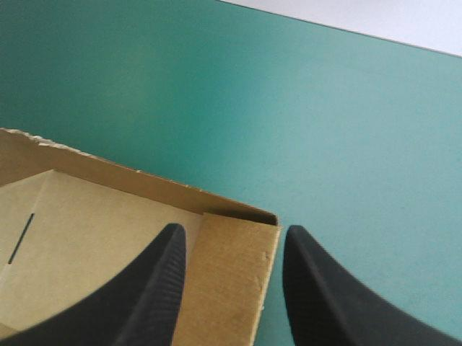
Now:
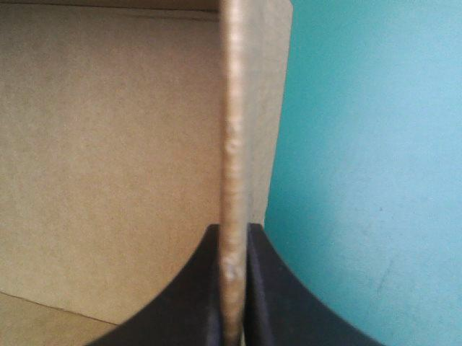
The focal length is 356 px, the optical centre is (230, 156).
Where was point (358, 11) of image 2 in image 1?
[223, 47]
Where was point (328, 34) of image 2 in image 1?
[202, 63]
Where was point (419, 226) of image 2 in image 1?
[259, 197]
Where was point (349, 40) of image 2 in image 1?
[217, 68]
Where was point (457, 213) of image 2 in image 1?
[281, 187]
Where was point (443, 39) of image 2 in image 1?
[277, 71]
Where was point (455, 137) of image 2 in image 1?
[282, 138]
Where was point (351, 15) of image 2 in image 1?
[218, 50]
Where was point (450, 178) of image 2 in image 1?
[278, 165]
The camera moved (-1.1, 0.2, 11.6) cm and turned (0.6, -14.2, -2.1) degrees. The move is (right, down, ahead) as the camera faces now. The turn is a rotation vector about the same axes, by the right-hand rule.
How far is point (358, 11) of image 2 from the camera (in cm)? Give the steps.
Same point in image 1: (223, 47)
Lens distortion: small
Corrected for the turn = (223, 47) rotated by (-0.6, 14.2, 2.1) degrees = (317, 50)
Disparity in x = 317 - 358 = -41 px
Pixels from centre = 317 - 230 = 87 px
Depth = (focal length · move right - pixels from centre · move ahead) / disparity = (356 · (-1.1) - 87 · 11.6) / (-41) = (-391.6 - 1009.2) / (-41) = -1400.8 / (-41) = 34.2 cm
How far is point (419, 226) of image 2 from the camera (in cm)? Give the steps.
Same point in image 1: (259, 197)
Lens distortion: small
Corrected for the turn = (259, 197) rotated by (-0.6, 14.2, 2.1) degrees = (350, 206)
Disparity in x = 350 - 419 = -69 px
Pixels from centre = 350 - 230 = 120 px
Depth = (focal length · move right - pixels from centre · move ahead) / disparity = (356 · (-1.1) - 120 · 11.6) / (-69) = (-391.6 - 1392) / (-69) = -1783.6 / (-69) = 25.8 cm
